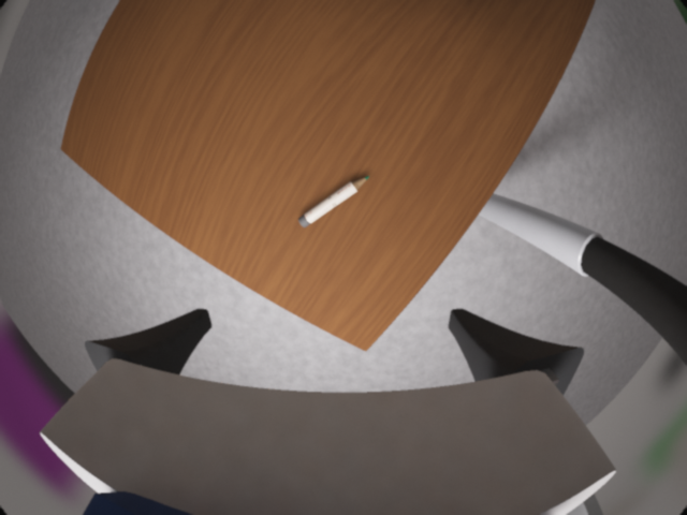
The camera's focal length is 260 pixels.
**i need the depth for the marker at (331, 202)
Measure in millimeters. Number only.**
337

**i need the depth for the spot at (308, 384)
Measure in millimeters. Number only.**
1517

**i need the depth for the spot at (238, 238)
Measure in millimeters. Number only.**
374

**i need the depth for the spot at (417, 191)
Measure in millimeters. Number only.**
343

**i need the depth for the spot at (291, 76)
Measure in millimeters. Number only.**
289

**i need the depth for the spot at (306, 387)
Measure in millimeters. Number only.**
1530

